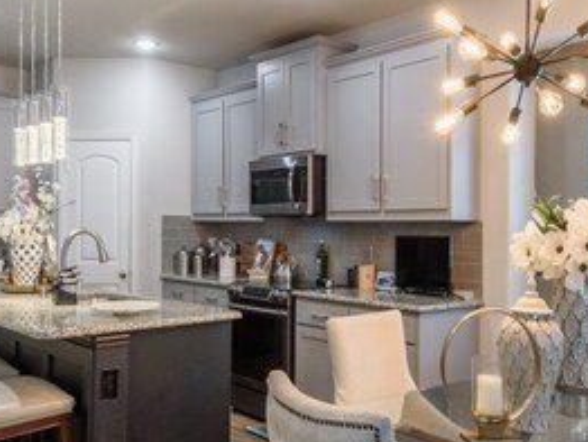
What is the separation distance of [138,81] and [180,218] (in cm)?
124

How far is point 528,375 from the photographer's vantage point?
2.15 m

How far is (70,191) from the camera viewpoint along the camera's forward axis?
574 centimetres

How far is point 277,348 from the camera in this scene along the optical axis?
15.2 ft

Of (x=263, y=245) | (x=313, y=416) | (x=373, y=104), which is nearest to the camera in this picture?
(x=313, y=416)

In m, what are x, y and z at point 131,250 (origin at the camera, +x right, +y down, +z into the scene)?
(-1.39, 0.25, 5.82)

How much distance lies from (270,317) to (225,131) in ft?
5.94

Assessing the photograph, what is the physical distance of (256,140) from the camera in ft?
17.7

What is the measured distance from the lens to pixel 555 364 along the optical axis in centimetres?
221

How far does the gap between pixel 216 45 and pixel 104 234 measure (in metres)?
1.84

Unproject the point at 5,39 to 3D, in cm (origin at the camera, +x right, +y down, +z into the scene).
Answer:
(-223, -140, 528)

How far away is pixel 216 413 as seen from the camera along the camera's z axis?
10.7ft

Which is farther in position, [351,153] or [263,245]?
[263,245]

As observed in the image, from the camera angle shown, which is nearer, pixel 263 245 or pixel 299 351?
pixel 299 351

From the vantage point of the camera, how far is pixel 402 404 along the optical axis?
96.4 inches

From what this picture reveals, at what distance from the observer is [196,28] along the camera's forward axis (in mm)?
5039

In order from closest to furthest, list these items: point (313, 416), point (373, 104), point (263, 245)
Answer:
1. point (313, 416)
2. point (373, 104)
3. point (263, 245)

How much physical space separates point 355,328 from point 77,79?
4.08 metres

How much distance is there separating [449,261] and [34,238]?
8.26 feet

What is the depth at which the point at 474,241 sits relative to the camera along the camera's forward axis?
418cm

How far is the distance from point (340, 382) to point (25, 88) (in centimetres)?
478

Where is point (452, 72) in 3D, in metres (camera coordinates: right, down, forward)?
(0.92, -0.86, 4.01)
